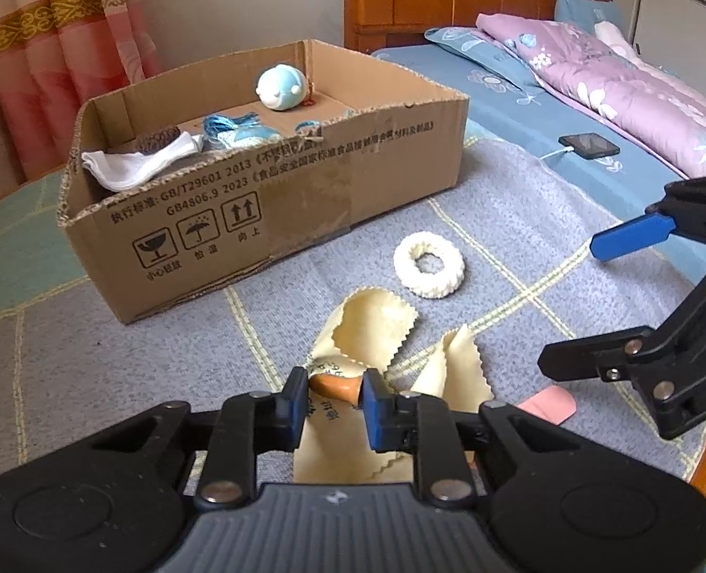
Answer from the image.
Measured from the camera, the spot at (343, 59) is 0.339 meters away.
Measured from the camera, the yellow cloth @ (371, 319) is 0.188 meters away.
Measured from the camera, the spot at (8, 197) is 0.299 meters away.
Measured from the camera, the spot at (107, 350) is 0.187 meters away.
Measured from the camera, the spot at (587, 425) is 0.165 meters away.
Measured from the camera, the spot at (241, 289) is 0.220 meters away.
In this image, the depth of the spot at (537, 211) is roughly 0.282 meters.
Judging by eye, the spot at (623, 45) is 1.093 meters from the camera.
